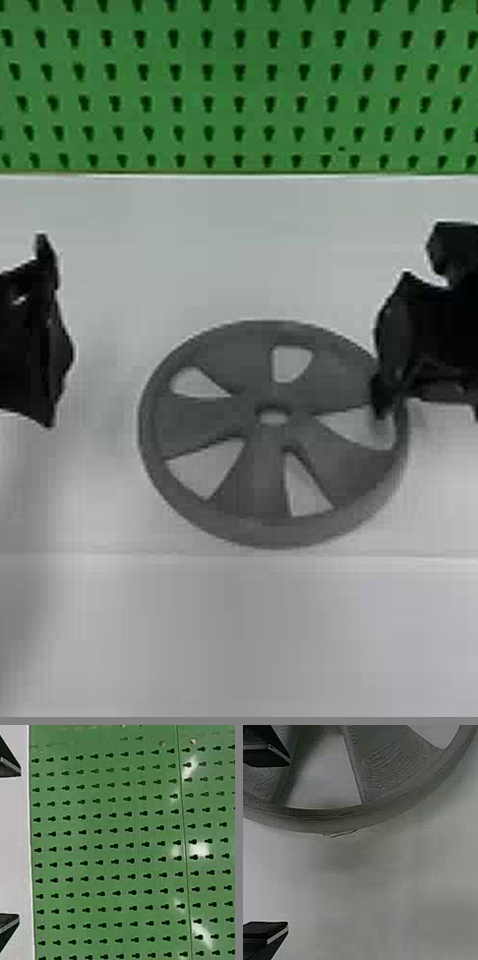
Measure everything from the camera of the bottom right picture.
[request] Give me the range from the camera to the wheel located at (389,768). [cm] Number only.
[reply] 19.4
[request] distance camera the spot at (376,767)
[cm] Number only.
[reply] 19.5
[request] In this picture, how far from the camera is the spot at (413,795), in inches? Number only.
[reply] 6.5
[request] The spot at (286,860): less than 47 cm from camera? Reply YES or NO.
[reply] YES
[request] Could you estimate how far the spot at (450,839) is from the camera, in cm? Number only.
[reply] 20.6
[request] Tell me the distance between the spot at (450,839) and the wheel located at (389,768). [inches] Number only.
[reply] 3.6
